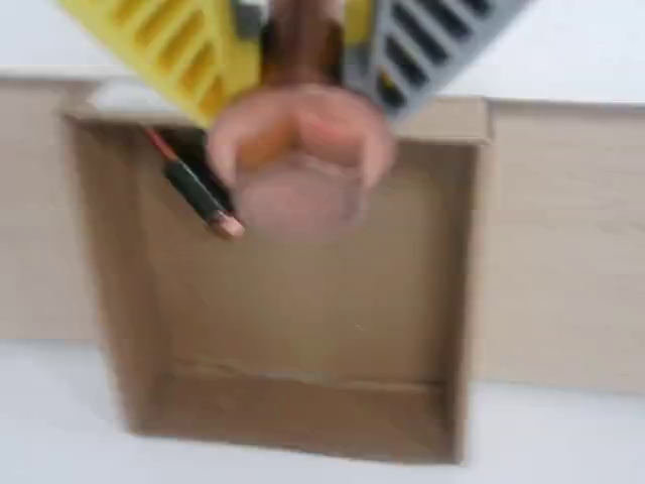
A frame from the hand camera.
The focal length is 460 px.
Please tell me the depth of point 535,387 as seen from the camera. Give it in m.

Point 535,387 sits about 0.380 metres away.

